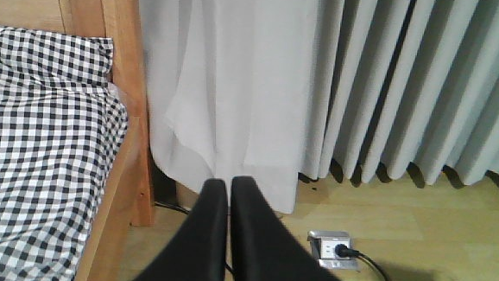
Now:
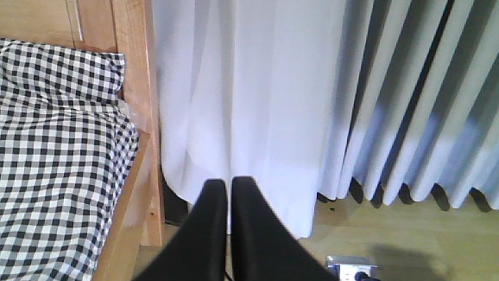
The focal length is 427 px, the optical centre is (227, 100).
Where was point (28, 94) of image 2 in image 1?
[22, 76]
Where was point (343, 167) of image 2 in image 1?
[323, 148]
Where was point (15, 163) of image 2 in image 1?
[13, 138]
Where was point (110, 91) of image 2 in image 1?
[99, 73]
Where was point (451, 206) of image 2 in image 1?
[425, 183]
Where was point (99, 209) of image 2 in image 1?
[92, 178]
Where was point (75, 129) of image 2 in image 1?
[68, 106]
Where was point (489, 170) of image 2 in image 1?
[461, 148]
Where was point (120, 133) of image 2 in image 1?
[110, 112]
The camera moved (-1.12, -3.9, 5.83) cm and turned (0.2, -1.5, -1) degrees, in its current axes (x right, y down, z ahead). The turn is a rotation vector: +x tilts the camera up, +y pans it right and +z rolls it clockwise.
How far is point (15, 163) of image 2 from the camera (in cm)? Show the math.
Same point in image 1: (13, 138)
Lens distortion: small
Corrected for the turn = (13, 138) rotated by (-0.2, 1.5, 1) degrees = (26, 135)
Shift in y = 135 - 163 = -28 px
Pixels from centre = 135 - 100 = 35 px
Depth = (focal length * move down - pixels from centre * move ahead) / shift = (427 * (-3.9) - 35 * 5.83) / (-28) = (-1665.3 - 204.05) / (-28) = -1869.35 / (-28) = 66.8 cm
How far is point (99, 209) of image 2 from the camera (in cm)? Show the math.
Same point in image 1: (92, 178)
Lens distortion: small
Corrected for the turn = (92, 178) rotated by (-0.2, 1.5, 1) degrees = (103, 177)
Shift in y = 177 - 209 = -32 px
Pixels from centre = 177 - 100 = 77 px
Depth = (focal length * move down - pixels from centre * move ahead) / shift = (427 * (-3.9) - 77 * 5.83) / (-32) = (-1665.3 - 448.91) / (-32) = -2114.21 / (-32) = 66.1 cm
